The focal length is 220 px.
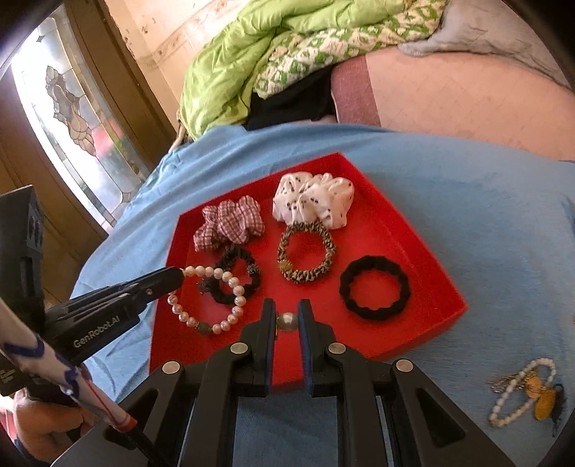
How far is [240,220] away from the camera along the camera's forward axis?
236mm

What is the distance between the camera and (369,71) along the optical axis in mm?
311

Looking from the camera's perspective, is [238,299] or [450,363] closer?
[450,363]

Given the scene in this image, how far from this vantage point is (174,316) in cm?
20.1

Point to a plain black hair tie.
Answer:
[373, 287]

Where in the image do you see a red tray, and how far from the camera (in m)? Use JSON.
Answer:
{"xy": [424, 251], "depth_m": 0.137}

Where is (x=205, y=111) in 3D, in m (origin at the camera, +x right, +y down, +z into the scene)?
(-0.207, -0.359, 0.474)

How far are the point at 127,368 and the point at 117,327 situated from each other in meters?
0.16

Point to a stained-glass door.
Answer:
[72, 107]

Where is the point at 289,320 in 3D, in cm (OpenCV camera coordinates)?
(0.3, 3.8, 11.1)

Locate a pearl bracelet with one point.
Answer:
(212, 305)

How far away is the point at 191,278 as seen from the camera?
0.781 feet

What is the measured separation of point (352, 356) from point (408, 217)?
0.18 meters

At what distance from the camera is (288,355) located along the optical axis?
0.495ft

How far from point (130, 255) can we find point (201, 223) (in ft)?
0.55

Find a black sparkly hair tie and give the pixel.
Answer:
[235,274]

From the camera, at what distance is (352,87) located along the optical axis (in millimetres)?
357

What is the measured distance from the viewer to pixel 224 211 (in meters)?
0.25

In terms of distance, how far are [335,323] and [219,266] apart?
0.13 metres

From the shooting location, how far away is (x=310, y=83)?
16.00 inches

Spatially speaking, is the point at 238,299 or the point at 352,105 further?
the point at 352,105

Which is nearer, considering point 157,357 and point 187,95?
point 157,357

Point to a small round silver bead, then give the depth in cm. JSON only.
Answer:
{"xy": [287, 320], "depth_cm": 11.1}
